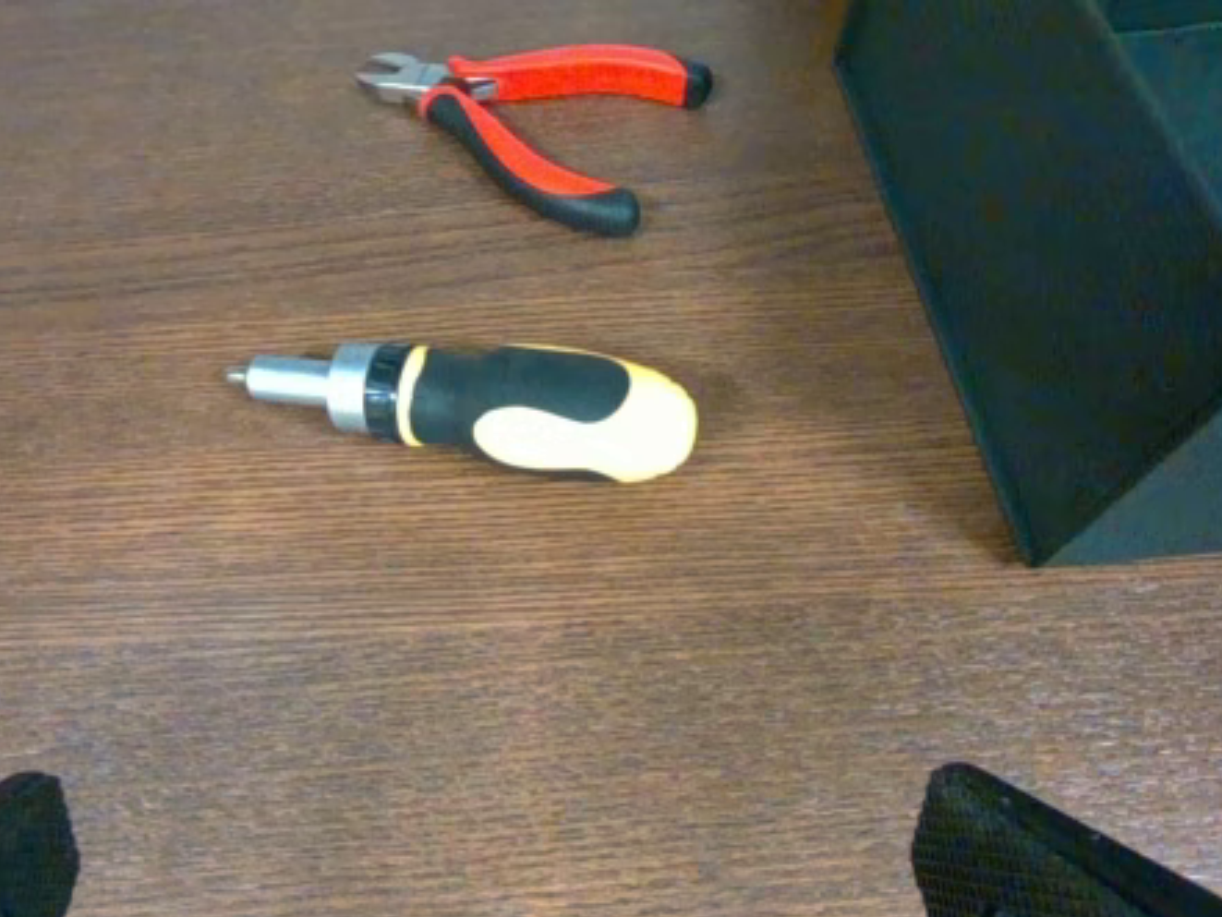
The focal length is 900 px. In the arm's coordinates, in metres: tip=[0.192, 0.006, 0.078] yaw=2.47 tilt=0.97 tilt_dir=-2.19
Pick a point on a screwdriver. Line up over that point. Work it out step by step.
Screwdriver: pixel (558, 411)
Spot straight below the gripper: (528, 905)
Gap right in the picture ≈ 0.007 m
Gap up in the picture ≈ 0.097 m
Picture right, in the arm's axes = (cos(yaw), sin(yaw)) = (cos(2.47), sin(2.47)) = (-0.783, 0.622)
Picture up, in the arm's axes = (-sin(yaw), cos(yaw)) = (-0.622, -0.783)
Move = gap right · picture right + gap up · picture up = 0.007 · (-0.783, 0.622) + 0.097 · (-0.622, -0.783) = (-0.066, -0.072) m
New position = tip + move = (0.192, 0.006) + (-0.066, -0.072) = (0.126, -0.066) m
Length of the move = √((-0.066)² + (-0.072)²) = 0.098 m
Lined up before the move (within 0.02 m)? 0.098 ≥ 0.02, so no
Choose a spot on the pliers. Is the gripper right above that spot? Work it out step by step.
Pliers: pixel (630, 70)
Spot straight below the gripper: (528, 905)
Gap right in the picture ≈ 0.032 m
Gap up in the picture ≈ 0.236 m
Picture right, in the arm's axes = (cos(yaw), sin(yaw)) = (cos(2.47), sin(2.47)) = (-0.783, 0.622)
Picture up, in the arm's axes = (-sin(yaw), cos(yaw)) = (-0.622, -0.783)
Move = gap right · picture right + gap up · picture up = 0.032 · (-0.783, 0.622) + 0.236 · (-0.622, -0.783) = (-0.172, -0.165) m
New position = tip + move = (0.192, 0.006) + (-0.172, -0.165) = (0.020, -0.159) m
Length of the move = √((-0.172)² + (-0.165)²) = 0.238 m
Lined up (within 0.02 m)? 0.238 ≥ 0.02, so no
